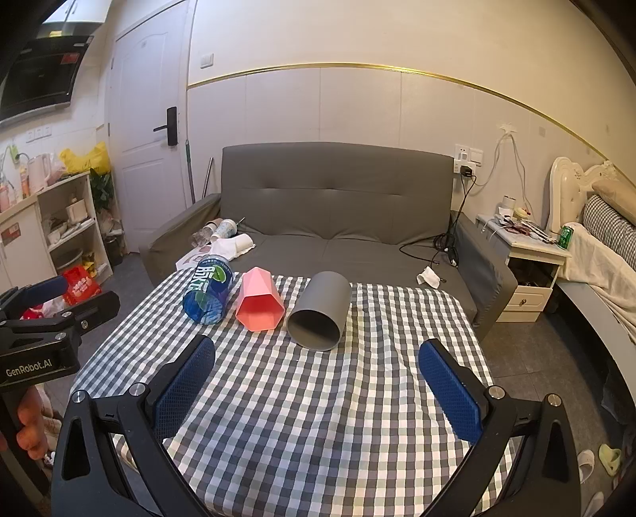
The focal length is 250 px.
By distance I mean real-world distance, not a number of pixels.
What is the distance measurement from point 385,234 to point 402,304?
771mm

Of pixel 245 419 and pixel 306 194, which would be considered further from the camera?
pixel 306 194

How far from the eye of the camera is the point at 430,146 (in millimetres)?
1023

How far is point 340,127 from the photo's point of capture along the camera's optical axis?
3.474 ft

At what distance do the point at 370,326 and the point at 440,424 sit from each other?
180mm

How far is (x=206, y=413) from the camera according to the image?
0.710 feet

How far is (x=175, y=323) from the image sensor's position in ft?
1.116

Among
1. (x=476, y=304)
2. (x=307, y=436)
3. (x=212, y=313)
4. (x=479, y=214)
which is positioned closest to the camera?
(x=307, y=436)

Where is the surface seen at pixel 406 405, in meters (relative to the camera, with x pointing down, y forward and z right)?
(0.156, 0.233, 0.100)

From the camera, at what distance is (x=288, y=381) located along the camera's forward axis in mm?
269

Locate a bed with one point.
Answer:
[604,255]

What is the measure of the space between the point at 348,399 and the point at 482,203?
1.320 metres

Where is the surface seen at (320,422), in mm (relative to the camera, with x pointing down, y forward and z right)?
(161, 218, 3)

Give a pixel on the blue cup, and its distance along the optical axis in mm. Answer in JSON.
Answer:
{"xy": [209, 289], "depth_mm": 324}

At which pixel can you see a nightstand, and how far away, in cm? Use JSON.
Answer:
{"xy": [525, 255], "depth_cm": 82.0}

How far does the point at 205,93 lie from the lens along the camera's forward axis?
3.385ft

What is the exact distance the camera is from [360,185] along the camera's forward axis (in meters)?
1.067

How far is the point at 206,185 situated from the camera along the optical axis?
4.188 ft

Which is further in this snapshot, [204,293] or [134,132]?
[134,132]

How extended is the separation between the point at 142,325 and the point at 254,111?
1184 millimetres
